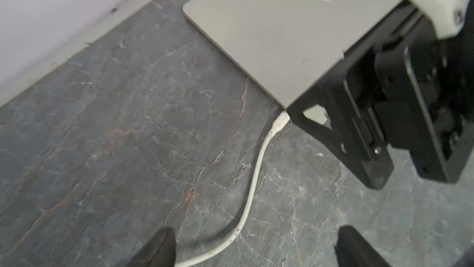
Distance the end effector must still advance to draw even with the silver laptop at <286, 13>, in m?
0.241

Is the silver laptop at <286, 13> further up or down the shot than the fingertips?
up

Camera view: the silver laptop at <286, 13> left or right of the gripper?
right

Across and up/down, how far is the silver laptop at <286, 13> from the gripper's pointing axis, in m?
right: 0.045, then up: 0.062

